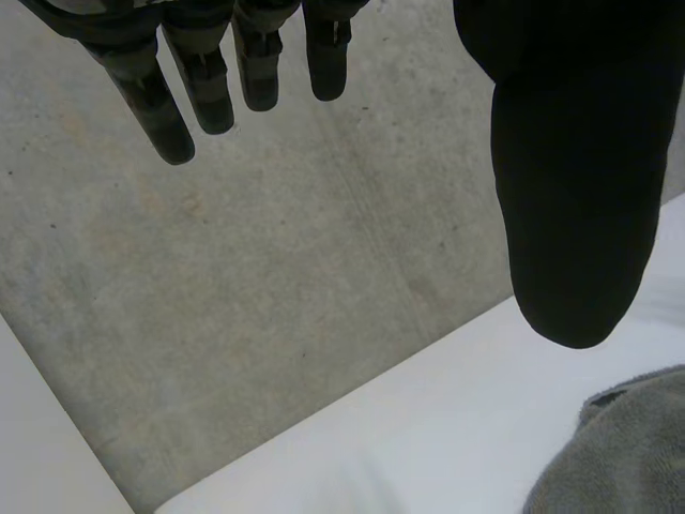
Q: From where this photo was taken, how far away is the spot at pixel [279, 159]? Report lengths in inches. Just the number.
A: 27.0
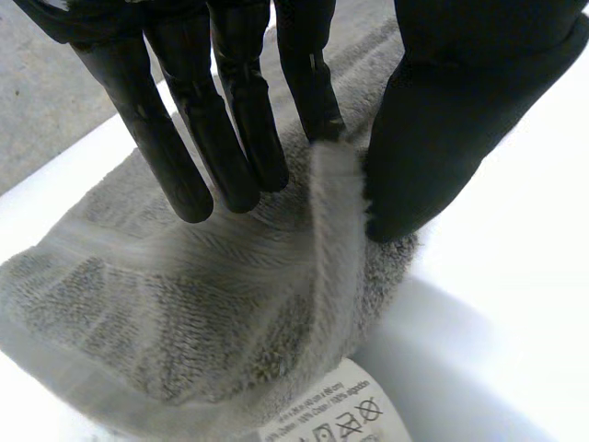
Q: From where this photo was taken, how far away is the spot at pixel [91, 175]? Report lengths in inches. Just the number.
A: 19.1
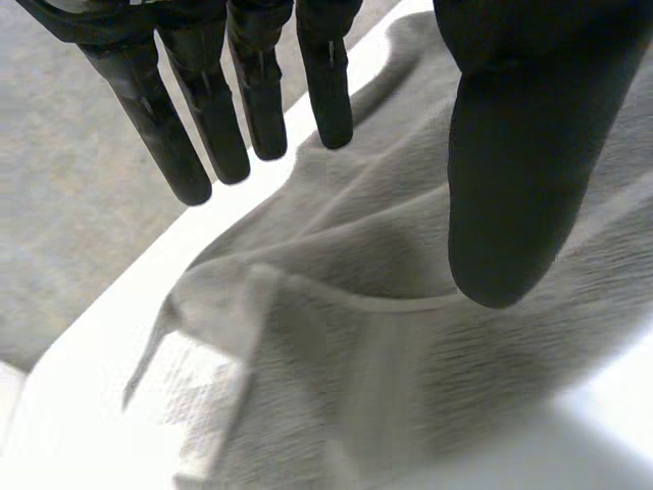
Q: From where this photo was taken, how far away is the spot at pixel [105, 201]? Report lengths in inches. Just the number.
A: 23.8
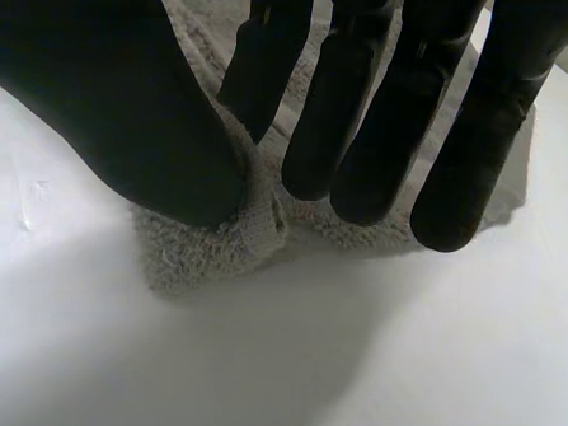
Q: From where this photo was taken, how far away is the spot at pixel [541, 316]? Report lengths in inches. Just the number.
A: 11.8
